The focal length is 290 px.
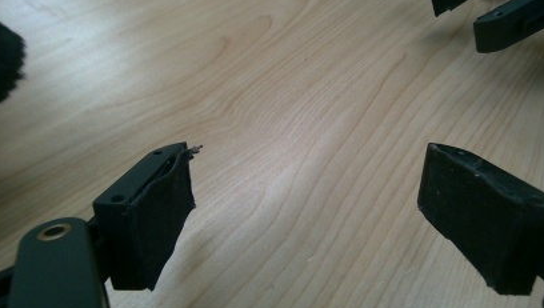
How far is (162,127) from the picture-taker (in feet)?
0.494

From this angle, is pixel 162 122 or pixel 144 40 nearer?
pixel 162 122

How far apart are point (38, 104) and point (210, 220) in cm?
11.0

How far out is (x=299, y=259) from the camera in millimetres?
123

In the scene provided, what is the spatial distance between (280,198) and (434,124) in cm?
11.0

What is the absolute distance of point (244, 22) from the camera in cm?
20.7

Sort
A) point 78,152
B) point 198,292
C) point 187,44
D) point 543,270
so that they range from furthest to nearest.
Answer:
point 187,44 > point 78,152 > point 198,292 > point 543,270

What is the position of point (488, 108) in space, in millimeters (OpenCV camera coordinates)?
(146, -30, 191)

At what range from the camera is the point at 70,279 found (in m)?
0.051

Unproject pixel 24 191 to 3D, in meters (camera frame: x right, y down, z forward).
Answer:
(-0.106, 0.016, 0.124)

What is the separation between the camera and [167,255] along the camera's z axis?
0.079 m

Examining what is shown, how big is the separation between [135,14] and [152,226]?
18.1 cm

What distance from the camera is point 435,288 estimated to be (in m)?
0.123

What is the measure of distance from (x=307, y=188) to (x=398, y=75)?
113 millimetres

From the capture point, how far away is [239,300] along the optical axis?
4.40 inches

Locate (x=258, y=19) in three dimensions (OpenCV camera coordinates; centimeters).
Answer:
(-1.0, -9.8, 21.1)

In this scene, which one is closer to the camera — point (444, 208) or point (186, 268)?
point (444, 208)

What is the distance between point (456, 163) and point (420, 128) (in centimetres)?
10.8

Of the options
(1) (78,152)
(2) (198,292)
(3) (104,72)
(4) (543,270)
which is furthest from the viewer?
(3) (104,72)

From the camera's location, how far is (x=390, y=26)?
0.229 metres

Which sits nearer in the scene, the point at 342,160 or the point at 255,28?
the point at 342,160

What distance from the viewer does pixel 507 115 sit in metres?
0.189

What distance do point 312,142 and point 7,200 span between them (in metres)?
0.140
